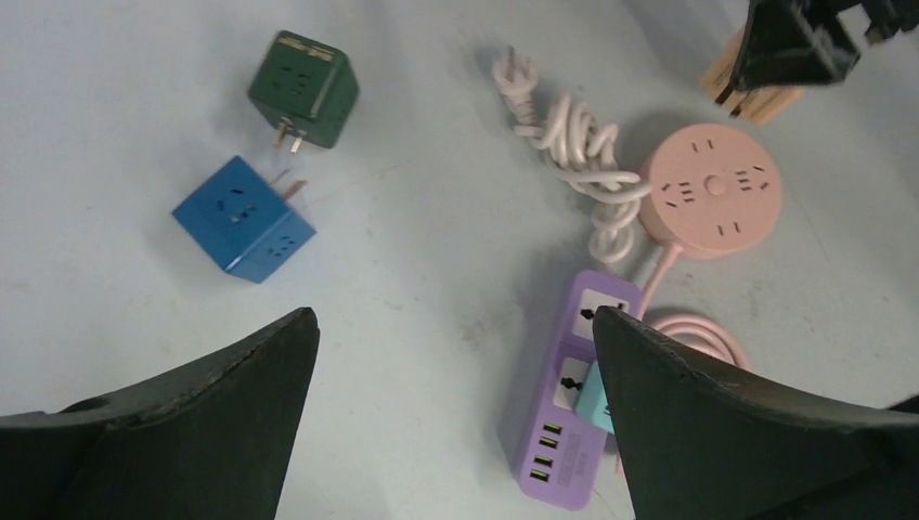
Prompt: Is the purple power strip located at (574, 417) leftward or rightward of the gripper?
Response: right

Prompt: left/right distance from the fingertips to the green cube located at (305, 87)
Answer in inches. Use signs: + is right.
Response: -4.2

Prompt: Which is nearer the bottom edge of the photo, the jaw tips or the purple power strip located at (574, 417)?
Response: the purple power strip located at (574, 417)

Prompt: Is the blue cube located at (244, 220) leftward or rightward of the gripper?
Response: left

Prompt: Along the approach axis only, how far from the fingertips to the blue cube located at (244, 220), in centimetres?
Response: 13.1

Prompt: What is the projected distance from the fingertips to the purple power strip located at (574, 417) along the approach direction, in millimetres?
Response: 35

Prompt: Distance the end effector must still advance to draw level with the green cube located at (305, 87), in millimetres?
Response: 216

